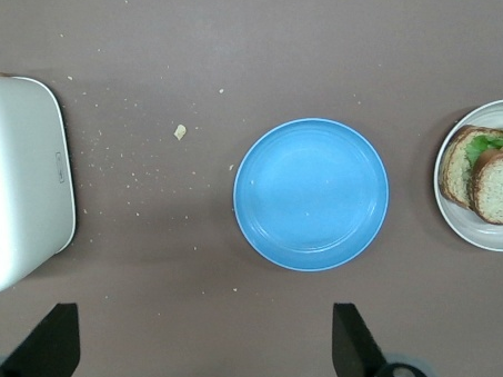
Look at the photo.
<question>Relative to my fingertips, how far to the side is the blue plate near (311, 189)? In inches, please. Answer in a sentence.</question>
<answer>Laterally, the blue plate near (311, 189) lies away from the gripper tips by 4.3 in to the right.</answer>
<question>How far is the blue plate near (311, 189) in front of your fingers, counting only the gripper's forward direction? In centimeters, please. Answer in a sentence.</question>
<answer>Ignoring sideways offset, the blue plate near (311, 189) is ahead of the fingertips along the approach axis by 39.9 cm.</answer>
